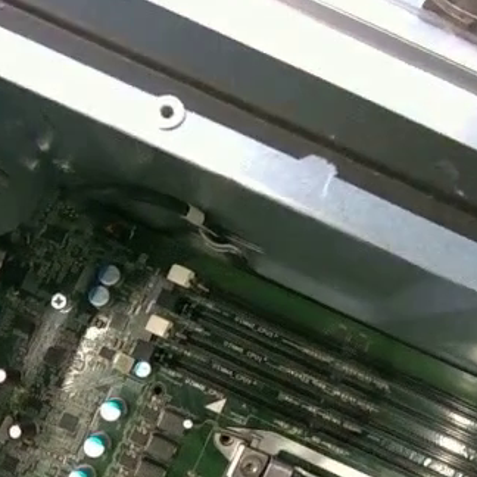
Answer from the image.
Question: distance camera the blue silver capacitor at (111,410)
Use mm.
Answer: 220 millimeters.

